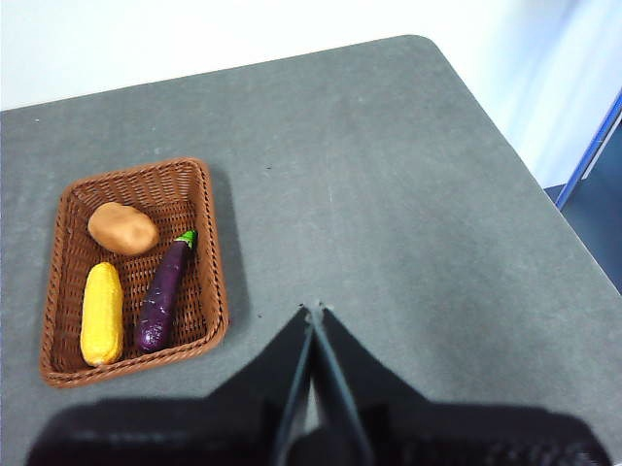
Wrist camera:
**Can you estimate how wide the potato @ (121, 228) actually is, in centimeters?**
Roughly 5.9 cm.

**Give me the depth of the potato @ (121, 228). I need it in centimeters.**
Roughly 52.5 cm from the viewpoint.

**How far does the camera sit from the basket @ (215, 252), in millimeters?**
About 512 mm from the camera.

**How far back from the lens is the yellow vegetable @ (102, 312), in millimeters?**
It's about 482 mm away.

